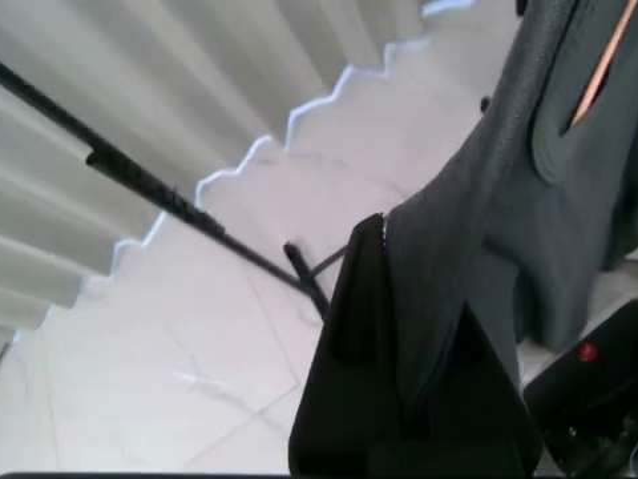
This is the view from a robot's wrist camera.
- the surface at <219, 366> observed depth: 126.1 cm
- the surface at <294, 377> observed depth: 115.9 cm
- the surface at <134, 36> observed depth: 110.5 cm
- the surface at <269, 33> observed depth: 124.9 cm
